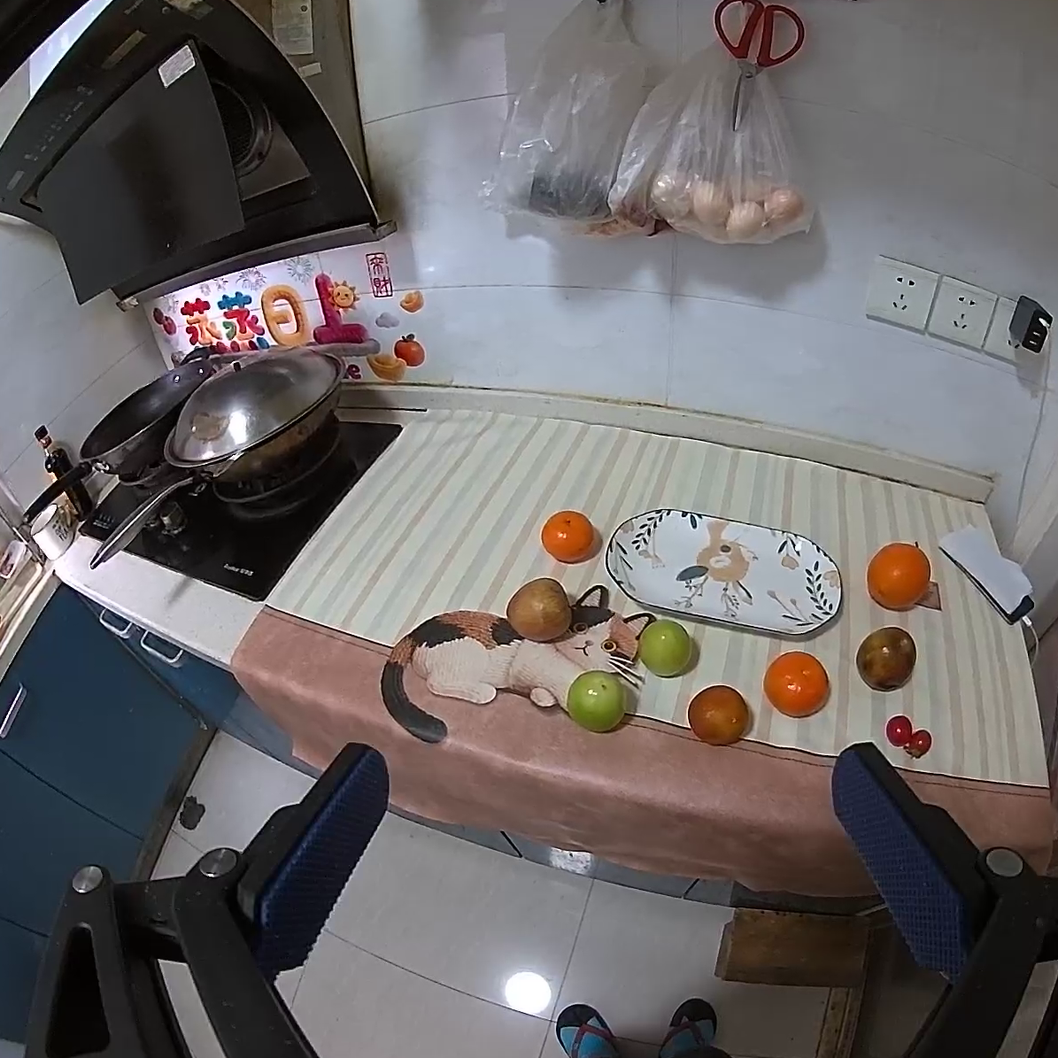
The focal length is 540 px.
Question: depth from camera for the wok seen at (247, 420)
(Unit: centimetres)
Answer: The depth is 62.3 cm.

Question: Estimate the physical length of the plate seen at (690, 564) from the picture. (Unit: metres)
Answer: It measures roughly 0.286 m.

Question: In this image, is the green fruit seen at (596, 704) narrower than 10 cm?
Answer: Yes

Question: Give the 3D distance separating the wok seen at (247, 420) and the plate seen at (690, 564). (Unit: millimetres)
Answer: About 646 mm, straight-line.

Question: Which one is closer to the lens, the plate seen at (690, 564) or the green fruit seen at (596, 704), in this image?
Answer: I'd say the green fruit.

